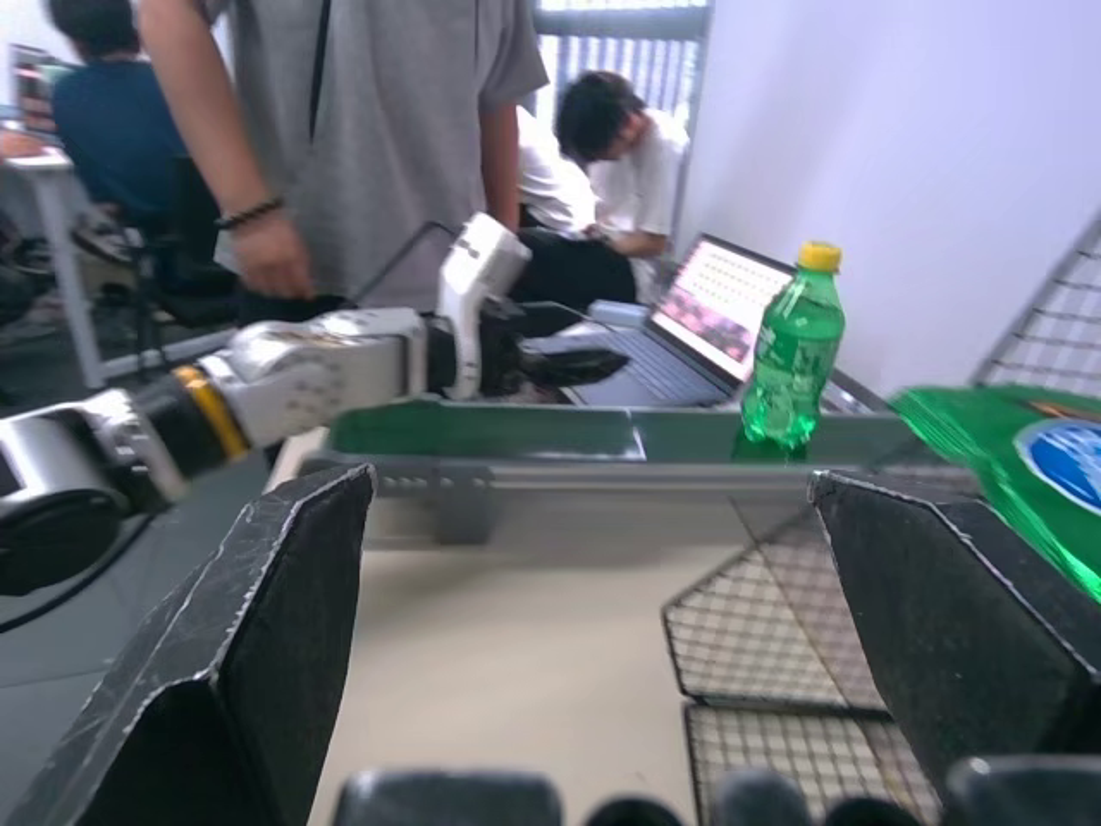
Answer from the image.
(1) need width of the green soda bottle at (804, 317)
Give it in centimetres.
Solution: 5.5 centimetres.
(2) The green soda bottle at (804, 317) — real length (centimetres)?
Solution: 15.4 centimetres.
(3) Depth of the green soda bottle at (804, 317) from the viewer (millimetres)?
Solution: 496 millimetres.
